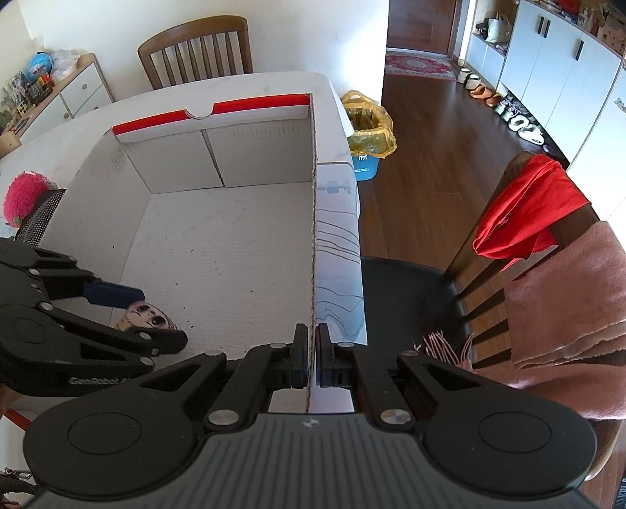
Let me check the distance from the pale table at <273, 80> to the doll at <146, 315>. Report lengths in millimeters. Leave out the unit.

432

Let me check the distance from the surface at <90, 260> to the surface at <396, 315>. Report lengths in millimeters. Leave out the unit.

503

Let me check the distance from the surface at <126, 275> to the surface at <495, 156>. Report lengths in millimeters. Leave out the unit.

1814

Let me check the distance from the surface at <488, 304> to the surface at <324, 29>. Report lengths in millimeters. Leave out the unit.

1099

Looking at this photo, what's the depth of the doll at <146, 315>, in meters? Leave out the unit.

0.182

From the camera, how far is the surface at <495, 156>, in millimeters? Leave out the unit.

1391

